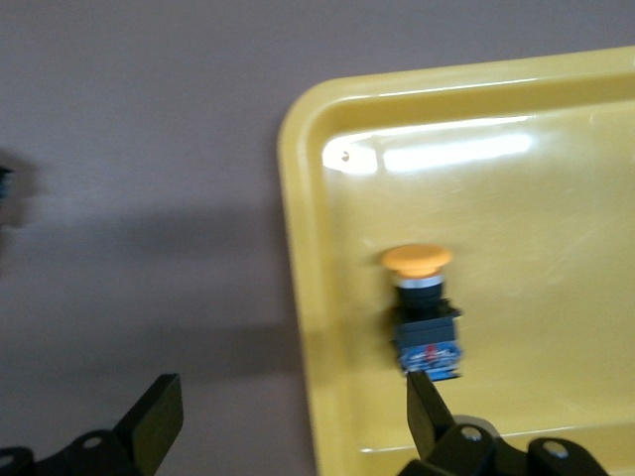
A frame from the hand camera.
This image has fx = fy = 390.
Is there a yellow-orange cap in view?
Yep.

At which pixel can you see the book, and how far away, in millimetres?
Not visible.

